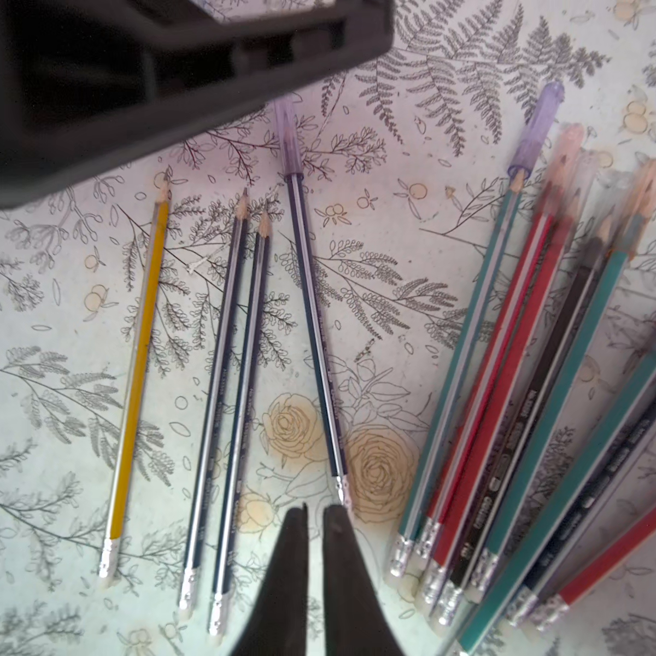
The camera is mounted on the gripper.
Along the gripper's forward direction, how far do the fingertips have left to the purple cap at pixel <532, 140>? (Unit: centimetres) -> 13 centimetres ahead.
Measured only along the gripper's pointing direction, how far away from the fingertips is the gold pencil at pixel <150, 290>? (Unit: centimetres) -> That'd be 11 centimetres.
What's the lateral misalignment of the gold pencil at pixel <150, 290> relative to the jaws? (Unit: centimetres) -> Best guess: 8 centimetres to the left.
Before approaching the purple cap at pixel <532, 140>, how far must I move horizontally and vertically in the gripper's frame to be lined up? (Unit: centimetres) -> Shift 11 centimetres to the right and 8 centimetres up.
